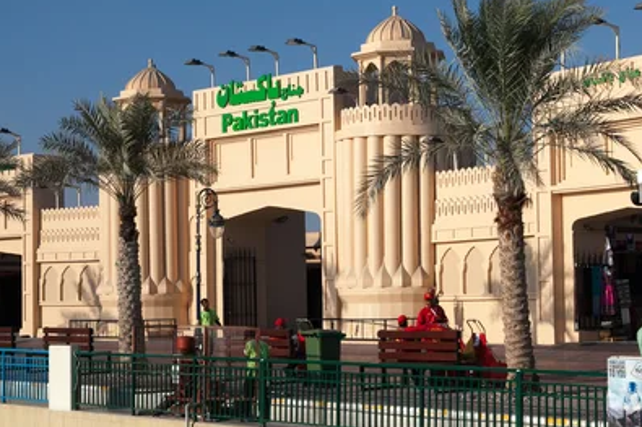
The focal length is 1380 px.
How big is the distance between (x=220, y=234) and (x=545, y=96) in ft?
53.9

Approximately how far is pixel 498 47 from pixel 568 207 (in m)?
11.8

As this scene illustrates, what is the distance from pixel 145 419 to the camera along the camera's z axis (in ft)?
60.2

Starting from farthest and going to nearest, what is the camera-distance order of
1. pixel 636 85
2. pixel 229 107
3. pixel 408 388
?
pixel 229 107 → pixel 636 85 → pixel 408 388

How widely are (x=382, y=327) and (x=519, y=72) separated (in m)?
14.0

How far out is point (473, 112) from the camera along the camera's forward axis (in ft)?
70.1

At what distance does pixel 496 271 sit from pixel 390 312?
2860mm

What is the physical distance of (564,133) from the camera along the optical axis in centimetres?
2201

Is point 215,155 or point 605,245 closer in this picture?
point 605,245

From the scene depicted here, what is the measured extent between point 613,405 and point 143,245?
29.1 meters

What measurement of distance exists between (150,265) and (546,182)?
13548 millimetres

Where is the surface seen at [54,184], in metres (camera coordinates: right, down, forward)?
(-5.69, -0.63, 29.63)

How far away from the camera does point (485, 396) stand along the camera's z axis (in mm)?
14467

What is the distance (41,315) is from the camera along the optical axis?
45.9 metres

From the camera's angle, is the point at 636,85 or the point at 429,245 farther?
the point at 429,245

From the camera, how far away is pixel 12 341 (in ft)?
94.4

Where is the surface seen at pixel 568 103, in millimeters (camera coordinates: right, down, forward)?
(5510, -2465, 30643)

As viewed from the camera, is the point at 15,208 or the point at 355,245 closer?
the point at 355,245

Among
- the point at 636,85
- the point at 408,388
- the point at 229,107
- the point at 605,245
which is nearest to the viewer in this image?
the point at 408,388

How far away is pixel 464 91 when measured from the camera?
21419 millimetres

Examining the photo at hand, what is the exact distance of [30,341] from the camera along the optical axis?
139ft

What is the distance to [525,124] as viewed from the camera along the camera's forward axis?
21.4m

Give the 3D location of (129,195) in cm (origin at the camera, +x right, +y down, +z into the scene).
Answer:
(-407, -38, 2944)
